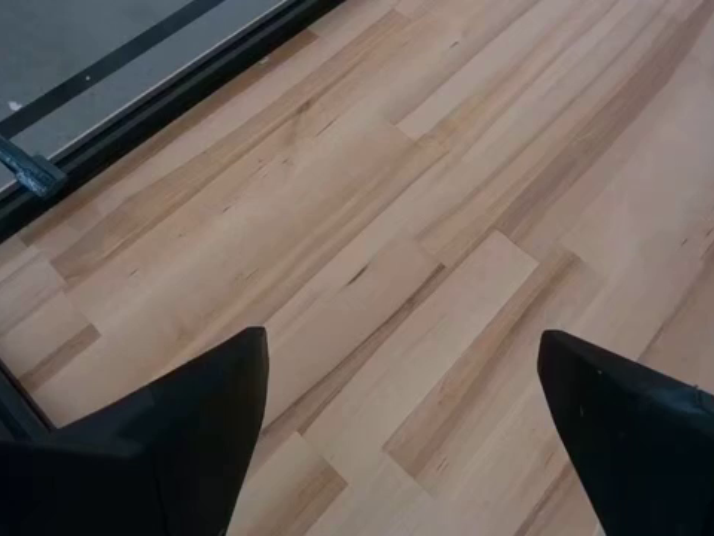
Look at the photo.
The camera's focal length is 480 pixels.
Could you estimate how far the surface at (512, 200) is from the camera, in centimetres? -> 38.1
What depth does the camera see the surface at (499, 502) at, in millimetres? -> 298
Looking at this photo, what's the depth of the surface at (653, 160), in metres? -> 0.399
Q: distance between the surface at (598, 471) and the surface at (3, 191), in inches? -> 16.6
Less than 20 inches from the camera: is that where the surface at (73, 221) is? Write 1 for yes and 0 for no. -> 1
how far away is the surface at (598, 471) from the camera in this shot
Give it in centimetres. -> 8.4
